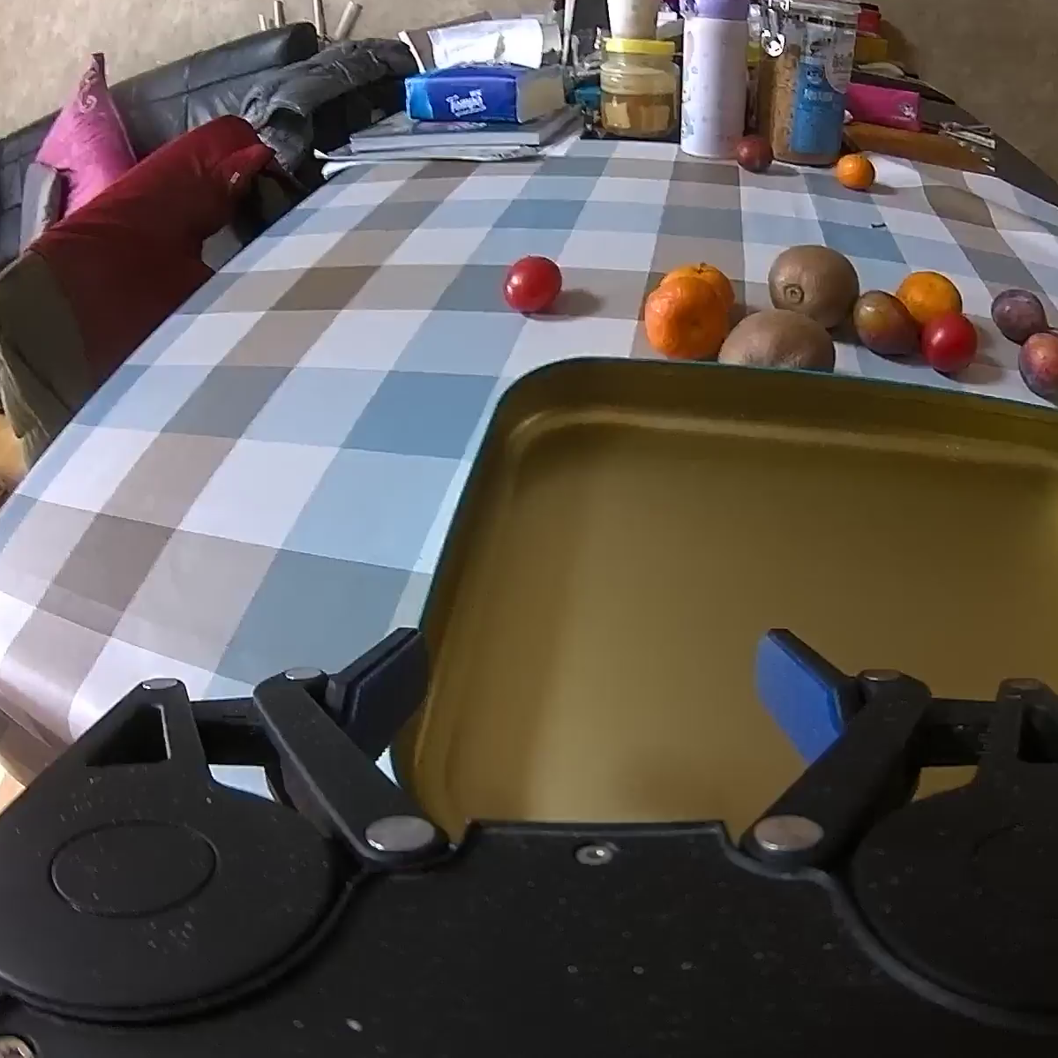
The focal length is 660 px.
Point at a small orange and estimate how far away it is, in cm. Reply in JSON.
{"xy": [687, 318], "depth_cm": 32.4}
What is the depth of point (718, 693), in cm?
21.4
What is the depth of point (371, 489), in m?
0.287
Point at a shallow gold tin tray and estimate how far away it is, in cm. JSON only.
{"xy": [648, 513], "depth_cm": 27.1}
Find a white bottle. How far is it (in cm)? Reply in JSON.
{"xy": [712, 4], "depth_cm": 49.9}
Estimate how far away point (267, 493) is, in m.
0.287
